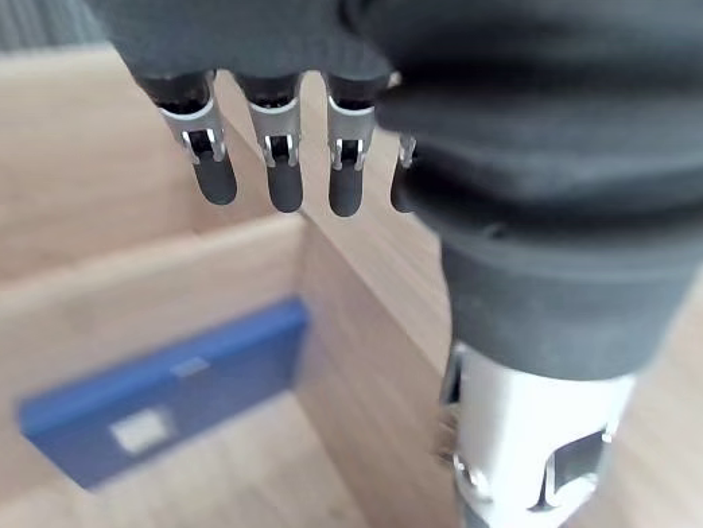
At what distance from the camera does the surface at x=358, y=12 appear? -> 6.8 cm
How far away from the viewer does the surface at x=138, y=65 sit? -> 7.2 cm
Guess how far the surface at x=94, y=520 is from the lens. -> 37.4 cm
